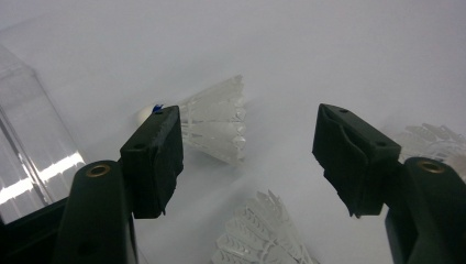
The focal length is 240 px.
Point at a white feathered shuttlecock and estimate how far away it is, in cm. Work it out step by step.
Position in the image: (212, 112)
Endpoints: (208, 88), (216, 157)
Apparent size = sqrt((216 - 208)**2 + (157 - 88)**2) = 69 px
Physical size ~ 4.5 cm
Depth = focal length * physical size / apparent size = 240 * 4.5 / 69 = 15.7 cm
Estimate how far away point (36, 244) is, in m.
0.061
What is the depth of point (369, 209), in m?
0.079
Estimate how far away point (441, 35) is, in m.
0.265
